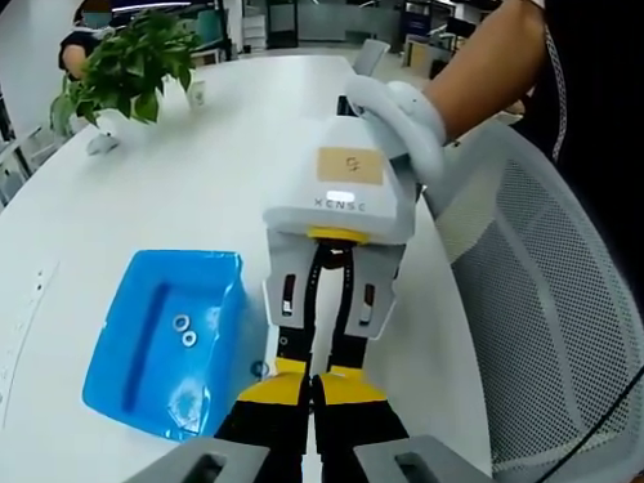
### Say the plant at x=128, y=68 is blown rightward. Does it drift toward the edge or the middle of the image?
The middle

### Does hugging the right side of the frame give more or less clearance from the plant than hugging the left side?
More

